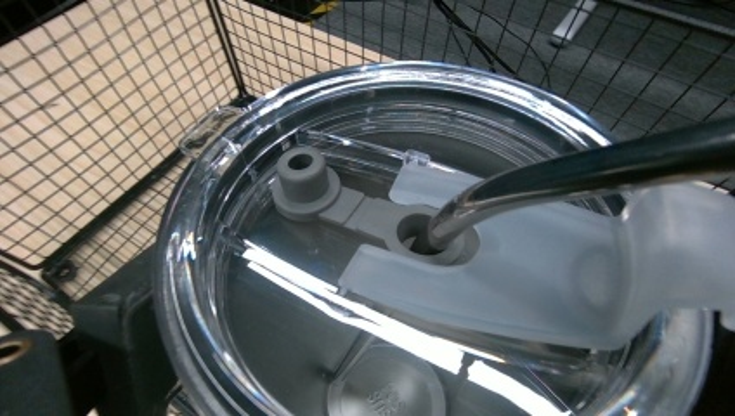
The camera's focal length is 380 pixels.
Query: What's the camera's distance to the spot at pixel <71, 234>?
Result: Approx. 26.4 centimeters.
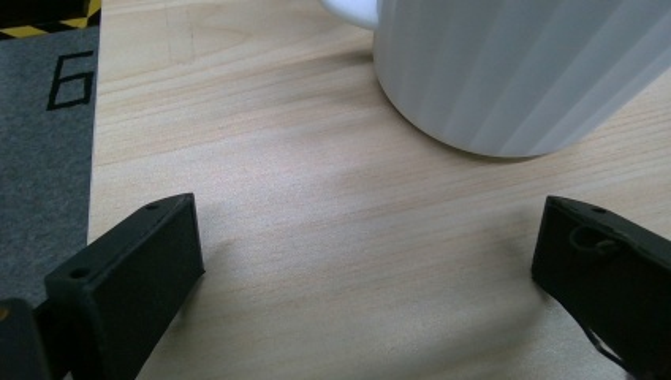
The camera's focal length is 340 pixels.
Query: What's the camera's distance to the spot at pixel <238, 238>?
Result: Approx. 10.2 centimeters.
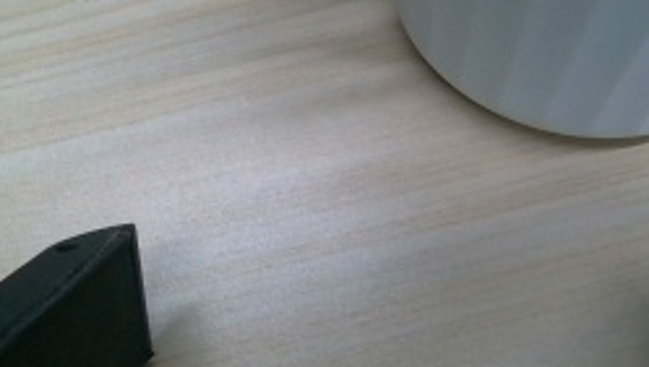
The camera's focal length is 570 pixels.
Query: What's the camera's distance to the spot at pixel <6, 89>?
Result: Approx. 13.1 centimeters.
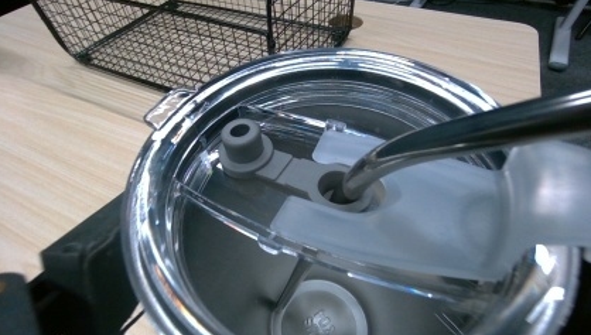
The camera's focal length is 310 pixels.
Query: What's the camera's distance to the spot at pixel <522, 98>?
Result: Approx. 32.9 centimeters.
